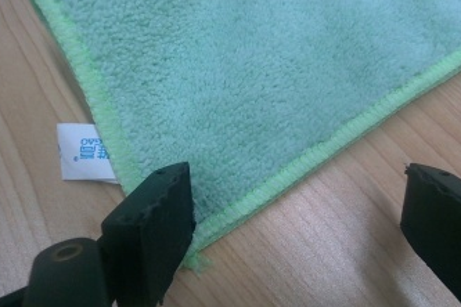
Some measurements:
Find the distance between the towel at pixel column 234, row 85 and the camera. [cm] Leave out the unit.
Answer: 12
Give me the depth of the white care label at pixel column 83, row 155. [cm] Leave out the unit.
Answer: 11
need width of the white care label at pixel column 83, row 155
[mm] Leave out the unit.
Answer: 18
